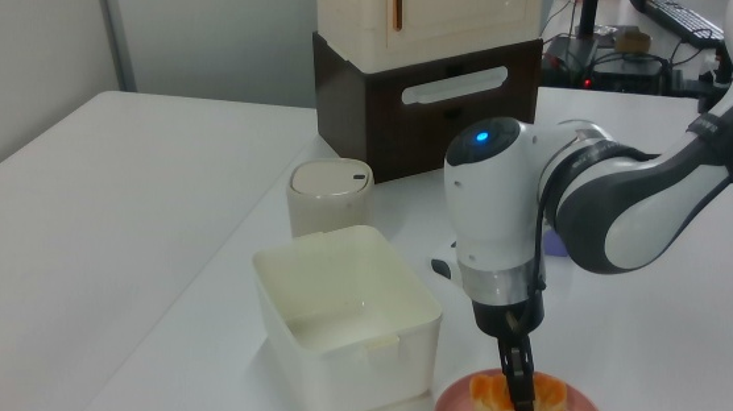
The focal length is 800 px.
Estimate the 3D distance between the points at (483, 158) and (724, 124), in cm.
19.8
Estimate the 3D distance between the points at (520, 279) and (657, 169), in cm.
17.4
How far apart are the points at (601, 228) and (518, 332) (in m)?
0.20
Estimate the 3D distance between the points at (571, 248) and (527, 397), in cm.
23.6
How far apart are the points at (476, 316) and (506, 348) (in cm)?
4.7
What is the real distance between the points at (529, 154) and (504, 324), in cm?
19.4
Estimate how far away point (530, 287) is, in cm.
81.6
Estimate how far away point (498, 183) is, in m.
0.74
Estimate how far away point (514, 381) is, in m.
0.88
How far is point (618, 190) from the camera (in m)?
0.68
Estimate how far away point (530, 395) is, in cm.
88.4
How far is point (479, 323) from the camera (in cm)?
87.7
